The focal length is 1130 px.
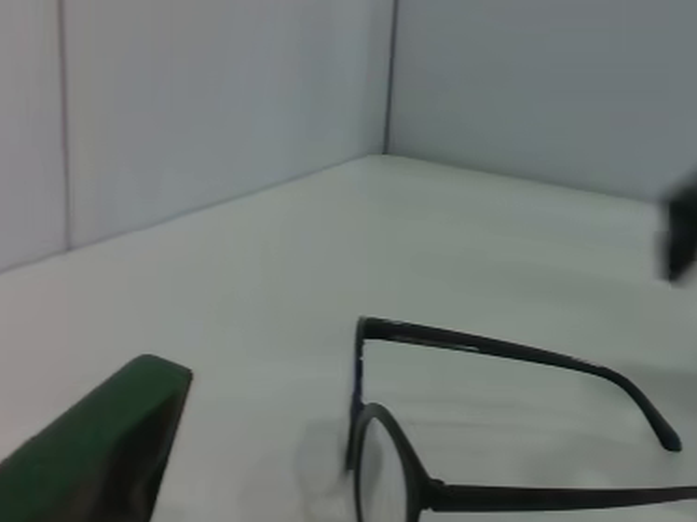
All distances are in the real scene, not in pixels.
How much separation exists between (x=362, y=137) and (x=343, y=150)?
0.101ft

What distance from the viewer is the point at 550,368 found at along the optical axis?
0.55m

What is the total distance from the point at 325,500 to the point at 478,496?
89 millimetres

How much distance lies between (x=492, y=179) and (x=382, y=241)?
213 millimetres

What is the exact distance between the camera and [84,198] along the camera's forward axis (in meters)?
0.66

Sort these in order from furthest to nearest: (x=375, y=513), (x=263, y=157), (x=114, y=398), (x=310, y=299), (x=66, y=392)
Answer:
1. (x=263, y=157)
2. (x=310, y=299)
3. (x=66, y=392)
4. (x=375, y=513)
5. (x=114, y=398)

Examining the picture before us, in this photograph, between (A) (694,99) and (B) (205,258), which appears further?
(A) (694,99)

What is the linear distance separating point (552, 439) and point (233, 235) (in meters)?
0.31

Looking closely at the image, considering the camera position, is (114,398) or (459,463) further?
(459,463)

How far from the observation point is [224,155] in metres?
0.77

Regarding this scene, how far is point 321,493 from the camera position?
423 mm

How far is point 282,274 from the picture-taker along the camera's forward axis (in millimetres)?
656

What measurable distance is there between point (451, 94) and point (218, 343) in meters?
0.44

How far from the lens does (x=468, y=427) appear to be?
0.48 metres

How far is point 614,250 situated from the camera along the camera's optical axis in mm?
751

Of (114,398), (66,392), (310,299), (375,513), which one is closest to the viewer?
(114,398)

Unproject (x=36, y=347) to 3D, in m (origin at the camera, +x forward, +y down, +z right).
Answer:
(0.536, 0.041, -0.144)

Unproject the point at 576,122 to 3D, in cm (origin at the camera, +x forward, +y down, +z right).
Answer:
(89.4, -11.0, 18.0)

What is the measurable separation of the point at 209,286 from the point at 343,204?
20.0cm

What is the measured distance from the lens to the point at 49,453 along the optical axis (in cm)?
27.7

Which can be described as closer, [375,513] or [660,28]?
[375,513]

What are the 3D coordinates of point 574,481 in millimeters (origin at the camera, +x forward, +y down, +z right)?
(442, 88, 90)

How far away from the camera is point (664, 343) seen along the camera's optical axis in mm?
591
